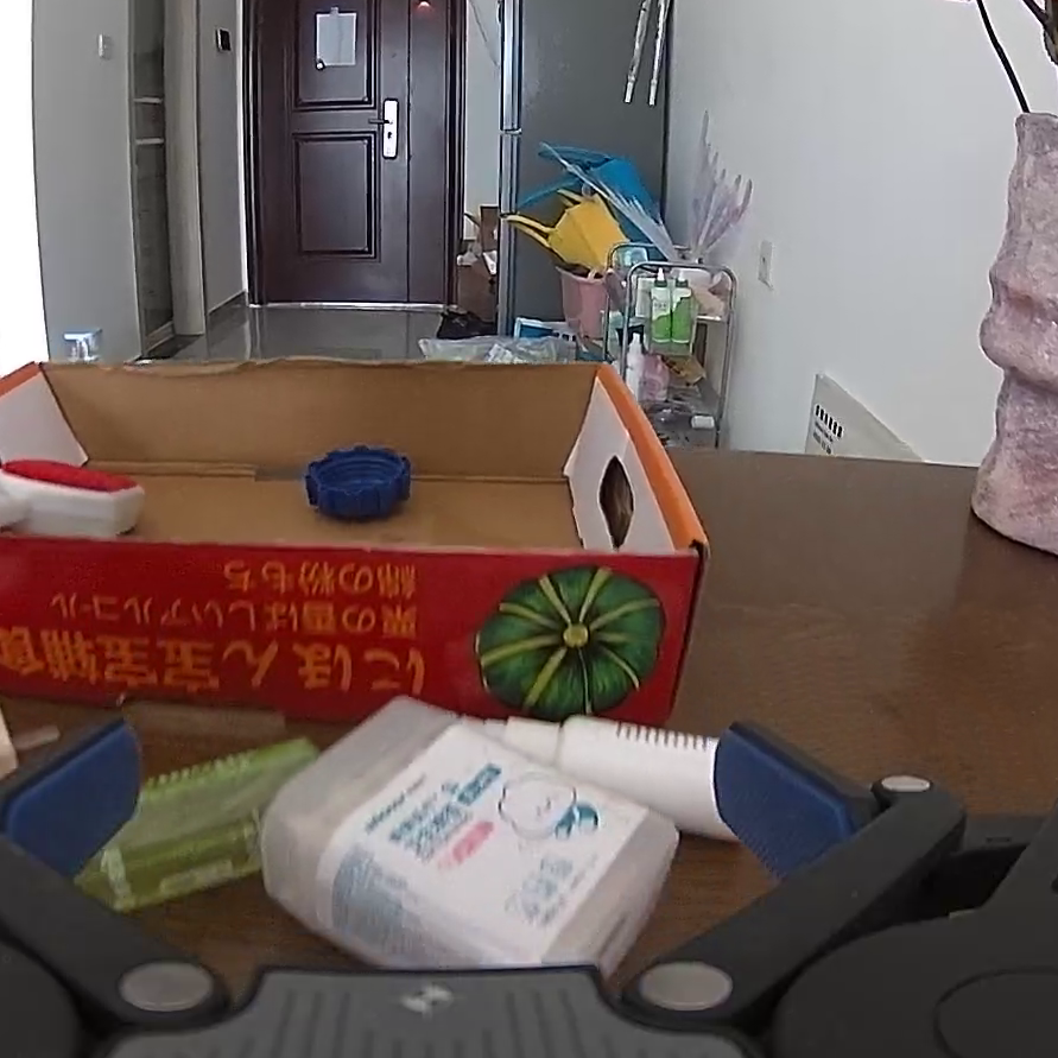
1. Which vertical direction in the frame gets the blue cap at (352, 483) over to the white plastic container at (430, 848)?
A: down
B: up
A
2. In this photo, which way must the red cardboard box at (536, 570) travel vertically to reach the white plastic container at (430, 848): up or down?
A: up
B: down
B
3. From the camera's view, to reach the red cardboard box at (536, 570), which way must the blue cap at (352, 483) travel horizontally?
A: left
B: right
B
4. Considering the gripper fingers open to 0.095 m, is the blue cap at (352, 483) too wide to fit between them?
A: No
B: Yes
A
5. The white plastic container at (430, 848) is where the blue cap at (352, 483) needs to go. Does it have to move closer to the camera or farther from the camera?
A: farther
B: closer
B
